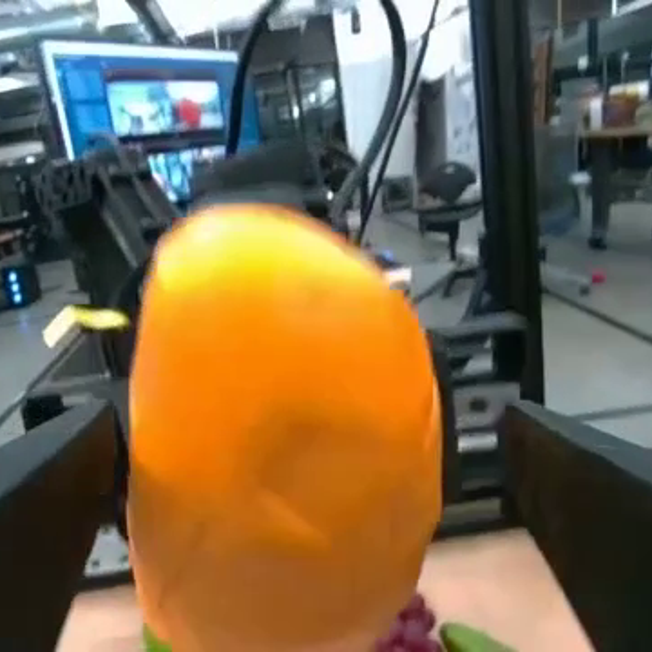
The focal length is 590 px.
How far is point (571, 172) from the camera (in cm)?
485.5
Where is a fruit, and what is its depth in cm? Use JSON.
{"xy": [281, 417], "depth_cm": 9.1}
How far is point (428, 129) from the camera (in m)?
5.09
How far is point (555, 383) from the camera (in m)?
2.87
